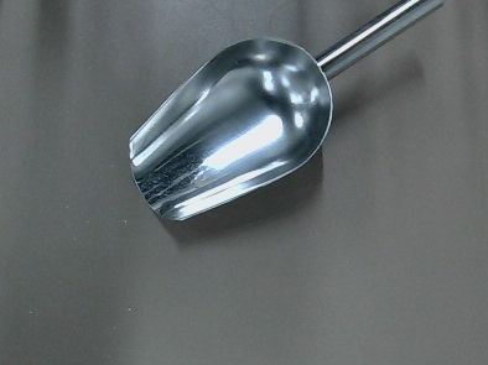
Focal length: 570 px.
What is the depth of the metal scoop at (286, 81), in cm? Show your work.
Actual span ~ 8.1 cm
Endpoints: (265, 38), (319, 146)
Span in pixels = sqrt((319 - 265)**2 + (146 - 38)**2) = 121 px
Distance = focal length * actual span / span in pixels = 570 * 8.1 / 121 = 38.2 cm
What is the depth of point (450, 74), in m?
0.42
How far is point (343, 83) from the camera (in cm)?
42.4
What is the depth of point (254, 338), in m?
0.40
